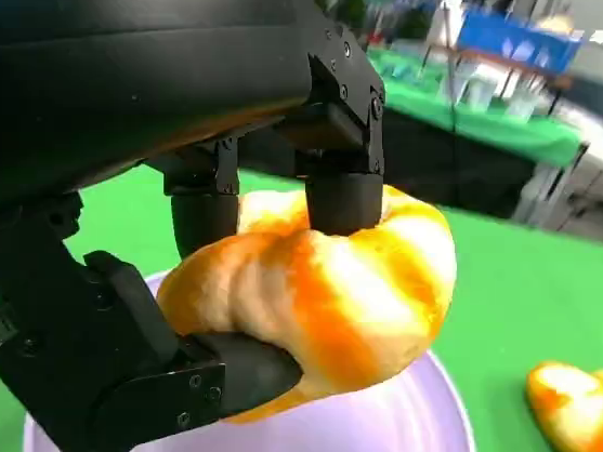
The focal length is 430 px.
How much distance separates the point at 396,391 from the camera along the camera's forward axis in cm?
23.7

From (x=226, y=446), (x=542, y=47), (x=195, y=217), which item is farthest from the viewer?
(x=542, y=47)

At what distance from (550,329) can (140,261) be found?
0.32 metres

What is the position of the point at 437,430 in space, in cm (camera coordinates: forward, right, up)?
(21.5, 6.9, -10.5)

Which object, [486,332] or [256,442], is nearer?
[256,442]

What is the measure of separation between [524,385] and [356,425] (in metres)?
0.13

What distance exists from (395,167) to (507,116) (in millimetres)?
264

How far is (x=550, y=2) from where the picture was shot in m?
1.37

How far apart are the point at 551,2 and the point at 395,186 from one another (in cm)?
101.0

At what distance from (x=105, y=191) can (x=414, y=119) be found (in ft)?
2.13

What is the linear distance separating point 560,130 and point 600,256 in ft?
1.58

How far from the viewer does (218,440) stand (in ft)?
0.64

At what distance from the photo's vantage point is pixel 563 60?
839 millimetres

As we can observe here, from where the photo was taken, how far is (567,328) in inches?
13.37

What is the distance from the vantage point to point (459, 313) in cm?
32.9

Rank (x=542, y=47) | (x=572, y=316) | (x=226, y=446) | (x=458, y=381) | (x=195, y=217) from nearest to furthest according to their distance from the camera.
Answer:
(x=195, y=217) < (x=226, y=446) < (x=458, y=381) < (x=572, y=316) < (x=542, y=47)

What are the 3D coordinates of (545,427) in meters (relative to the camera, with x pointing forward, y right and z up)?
(0.232, 0.136, -0.114)

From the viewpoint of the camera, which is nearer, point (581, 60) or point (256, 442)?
point (256, 442)

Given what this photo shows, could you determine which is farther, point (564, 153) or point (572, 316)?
point (564, 153)

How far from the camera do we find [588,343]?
327 mm

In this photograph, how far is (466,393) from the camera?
0.25 m

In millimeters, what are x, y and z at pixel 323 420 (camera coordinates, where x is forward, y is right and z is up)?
(214, 11, -98)

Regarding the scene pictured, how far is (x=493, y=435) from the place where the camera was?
0.23m
